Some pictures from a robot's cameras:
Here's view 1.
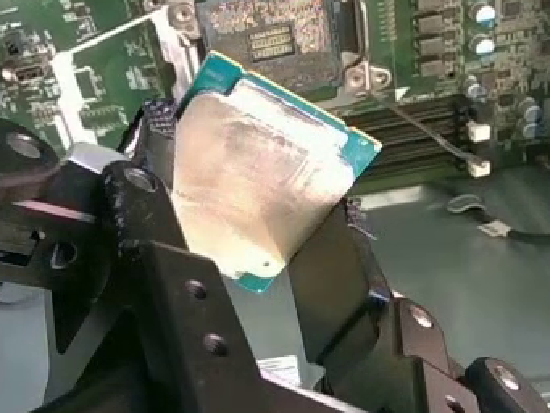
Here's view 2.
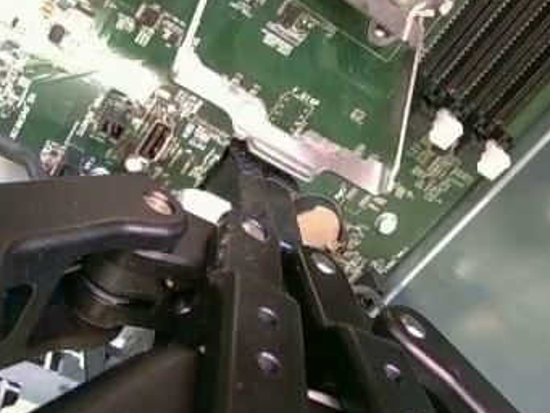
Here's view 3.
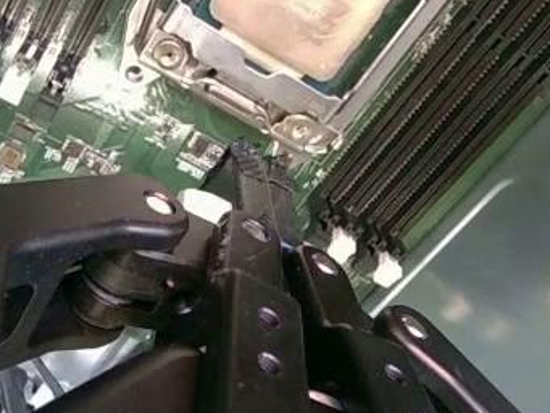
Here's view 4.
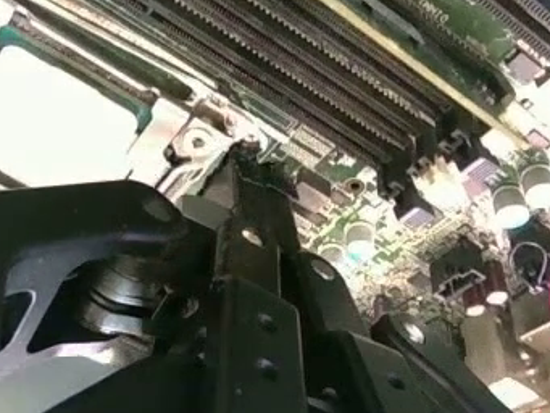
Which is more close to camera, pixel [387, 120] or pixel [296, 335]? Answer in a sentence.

In the depth comparison of pixel [387, 120] and pixel [296, 335], the closer one is pixel [296, 335].

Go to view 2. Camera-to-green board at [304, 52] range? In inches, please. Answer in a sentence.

Seen from the camera, the green board at [304, 52] lies at a depth of 7.7 in.

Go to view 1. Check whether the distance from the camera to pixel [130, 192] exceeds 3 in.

Yes.

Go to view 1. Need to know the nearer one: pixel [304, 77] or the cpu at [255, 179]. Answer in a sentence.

Between pixel [304, 77] and the cpu at [255, 179], the one more in the foreground is the cpu at [255, 179].

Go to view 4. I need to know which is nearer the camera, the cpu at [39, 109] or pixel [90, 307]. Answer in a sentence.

Between the cpu at [39, 109] and pixel [90, 307], the one that comes first in depth is pixel [90, 307].

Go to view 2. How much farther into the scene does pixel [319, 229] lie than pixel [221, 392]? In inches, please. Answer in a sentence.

The front-to-back separation from pixel [221, 392] back to pixel [319, 229] is 5.9 in.

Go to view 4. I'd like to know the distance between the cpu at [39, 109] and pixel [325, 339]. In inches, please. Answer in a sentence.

The 3D distance between the cpu at [39, 109] and pixel [325, 339] comes to 4.0 in.

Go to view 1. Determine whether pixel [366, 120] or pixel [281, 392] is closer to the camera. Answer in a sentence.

Of pixel [366, 120] and pixel [281, 392], nearest the camera position is pixel [281, 392].

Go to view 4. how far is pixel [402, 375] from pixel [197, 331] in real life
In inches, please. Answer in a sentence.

The distance separating pixel [197, 331] and pixel [402, 375] is roughly 1.2 in.

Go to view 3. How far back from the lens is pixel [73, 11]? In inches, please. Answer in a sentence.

The camera sees pixel [73, 11] at a depth of 6.9 in.

